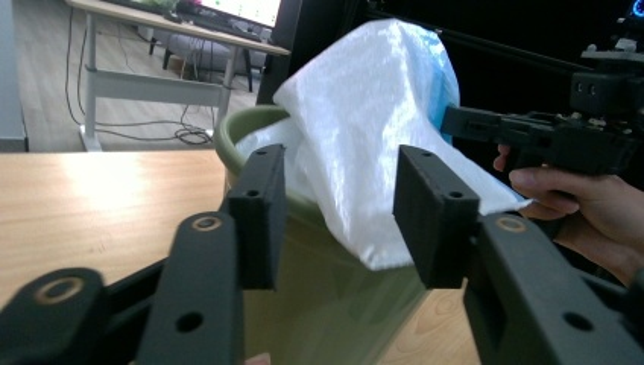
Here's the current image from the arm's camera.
Checking the spot at pixel 166,43 against the spot at pixel 155,276, the farther from the camera turns out to be the spot at pixel 166,43.
Checking the spot at pixel 254,102 against the spot at pixel 608,122, the farther from the camera turns out to be the spot at pixel 254,102.
Checking the spot at pixel 211,259 against the spot at pixel 553,165, the farther from the camera turns out to be the spot at pixel 553,165.
Looking through the camera, the spot at pixel 234,50 is about 198.0 centimeters away.
The distance separating the spot at pixel 608,122 and the spot at pixel 553,165 is roughly 4.7 centimeters.
The vector from the spot at pixel 254,102 to the spot at pixel 234,50 has a length of 137.8 centimeters.
